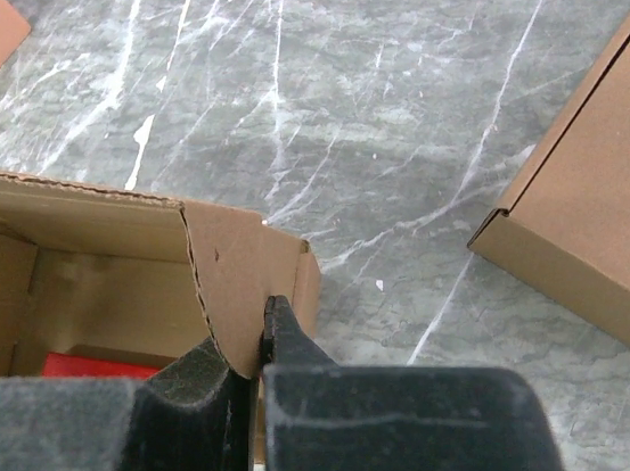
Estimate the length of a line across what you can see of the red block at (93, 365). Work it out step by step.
True size ≈ 5.6 cm
Opposite edges: (45, 365), (146, 366)
Apparent size = √((146 − 45)² + (366 − 365)²) = 101 px
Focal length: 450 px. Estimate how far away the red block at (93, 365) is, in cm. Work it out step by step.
Distance from the camera = focal length × true size ÷ apparent size = 450 × 5.6 ÷ 101 = 25.0 cm
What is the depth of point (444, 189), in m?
0.248
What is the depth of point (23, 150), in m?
0.305
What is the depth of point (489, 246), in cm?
21.6
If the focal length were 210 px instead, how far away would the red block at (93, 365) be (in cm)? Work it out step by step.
Distance from the camera = focal length × true size ÷ apparent size = 210 × 5.6 ÷ 101 = 11.6 cm
